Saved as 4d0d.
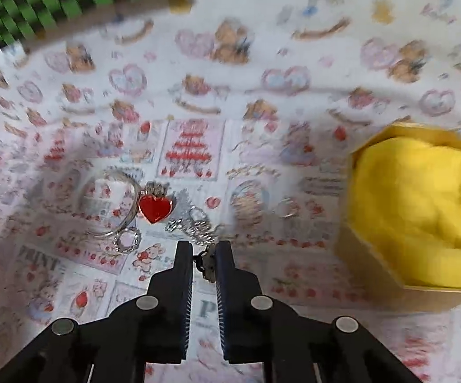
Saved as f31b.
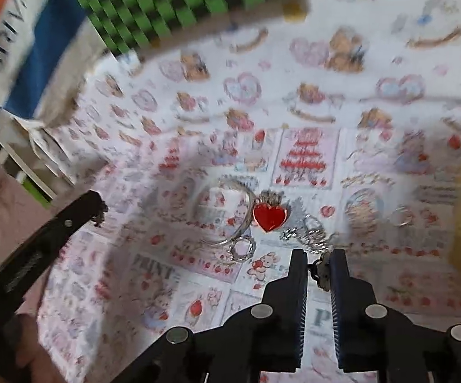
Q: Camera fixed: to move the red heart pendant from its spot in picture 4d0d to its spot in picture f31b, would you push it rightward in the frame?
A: yes
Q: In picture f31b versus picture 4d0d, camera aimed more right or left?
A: left
